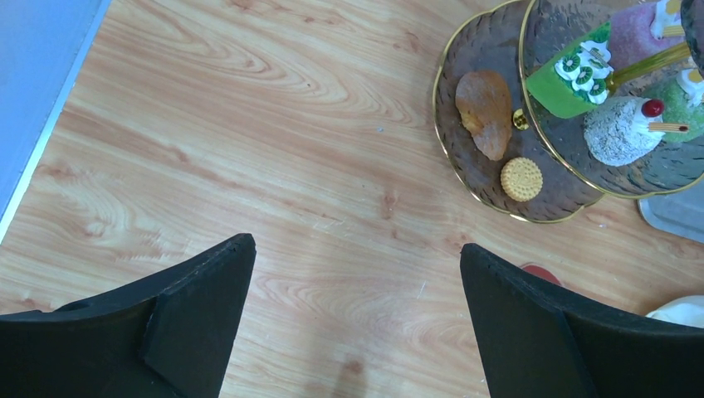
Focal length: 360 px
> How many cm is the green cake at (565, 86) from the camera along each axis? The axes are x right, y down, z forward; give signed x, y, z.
15.0, -8.4, 25.7
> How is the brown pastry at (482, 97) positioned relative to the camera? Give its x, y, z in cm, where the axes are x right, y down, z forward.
13.2, -11.2, 37.9
